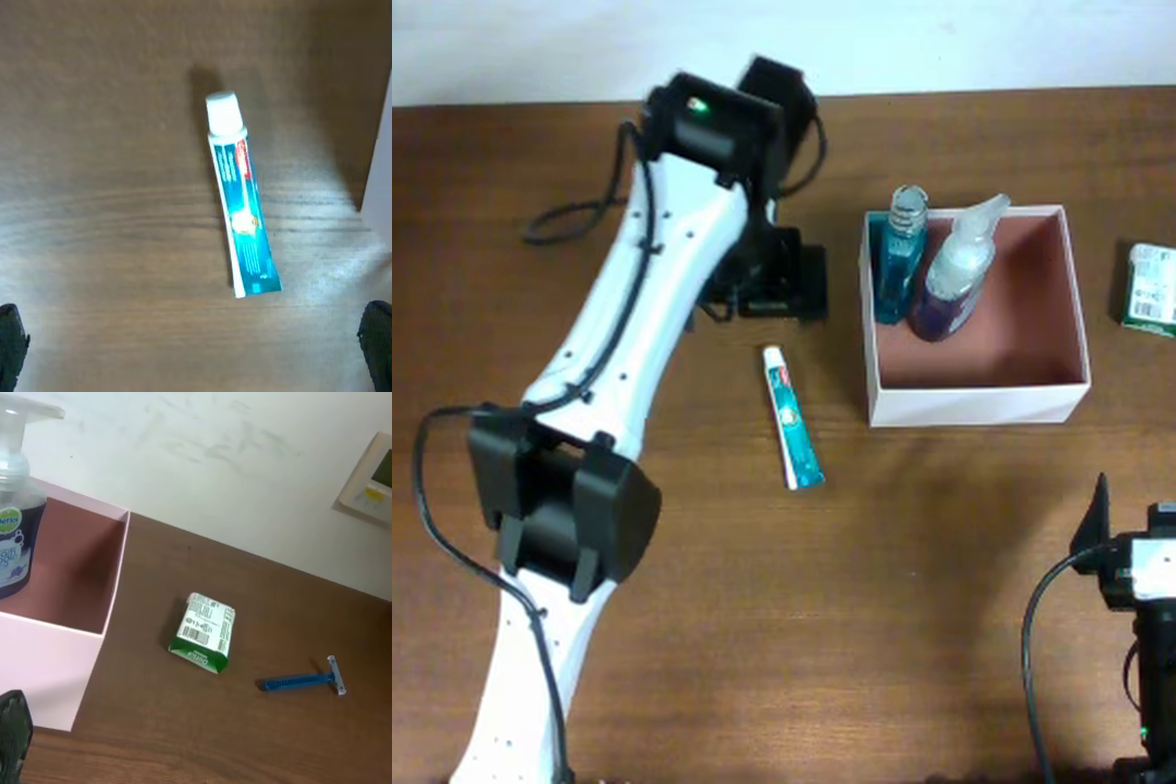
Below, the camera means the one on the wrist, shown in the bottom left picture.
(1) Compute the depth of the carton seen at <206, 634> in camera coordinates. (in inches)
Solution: About 14.6 inches
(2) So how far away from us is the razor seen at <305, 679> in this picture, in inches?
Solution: About 16.2 inches
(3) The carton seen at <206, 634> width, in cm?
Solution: About 5.3 centimetres
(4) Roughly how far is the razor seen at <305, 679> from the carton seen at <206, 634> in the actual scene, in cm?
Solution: About 12.8 centimetres
